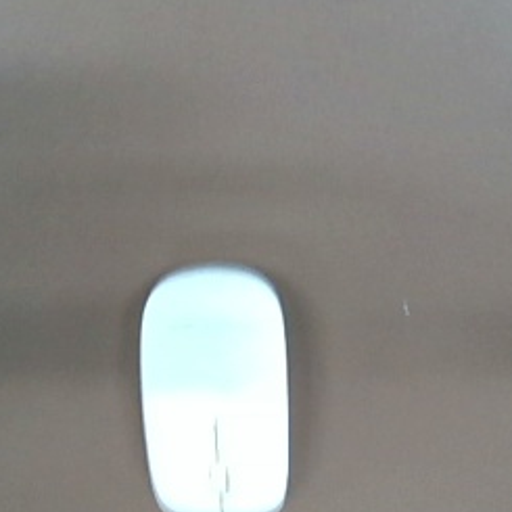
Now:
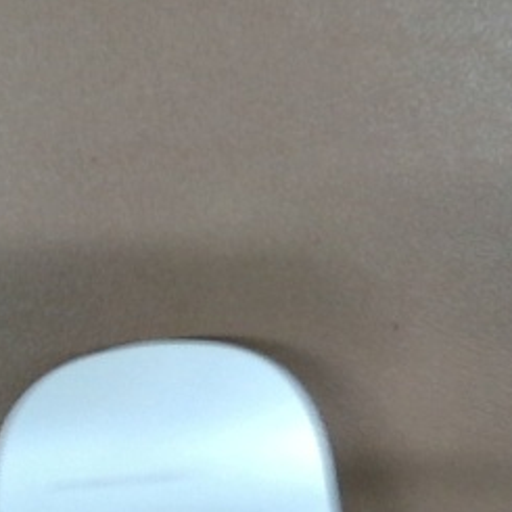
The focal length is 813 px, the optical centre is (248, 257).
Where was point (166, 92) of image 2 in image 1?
[227, 155]
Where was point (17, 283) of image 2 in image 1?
[154, 232]
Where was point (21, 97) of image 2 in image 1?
[162, 151]
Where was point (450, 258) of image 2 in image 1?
[346, 236]
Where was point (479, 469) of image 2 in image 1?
[351, 327]
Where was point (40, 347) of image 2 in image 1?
[162, 260]
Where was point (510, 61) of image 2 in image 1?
[382, 154]
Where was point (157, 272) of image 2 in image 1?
[217, 232]
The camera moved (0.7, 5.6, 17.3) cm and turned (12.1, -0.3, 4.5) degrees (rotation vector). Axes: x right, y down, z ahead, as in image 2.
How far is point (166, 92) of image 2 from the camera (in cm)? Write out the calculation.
Match in image 1: (227, 155)
Lens distortion: small
With the camera's turn undone = (227, 155) rotated by (-12.1, 0.3, -4.5) degrees = (230, 329)
Parallax in y = 329 − 92 = 237 px
Pixels from centre = 329 − 257 = 72 px
Depth = (focal length × move down − pixels from centre × move ahead) / parallax = (813 × 5.6 − 72 × 17.3) / 237 = (4552.8 − 1245.6) / 237 = 3307.2 / 237 = 14.0 cm
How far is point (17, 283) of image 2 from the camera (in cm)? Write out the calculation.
Match in image 1: (154, 232)
Lens distortion: small
With the camera's turn undone = (154, 232) rotated by (-12.1, 0.3, -4.5) degrees = (162, 413)
Parallax in x = 162 − 17 = 145 px
Pixels from centre = 162 − 248 = -86 px
Depth = (focal length × move right − pixels from centre × move ahead) / parallax = (813 × 0.7 − (-86) × 17.3) / 145 = (569.1 − (-1487.8)) / 145 = 2056.9 / 145 = 14.2 cm
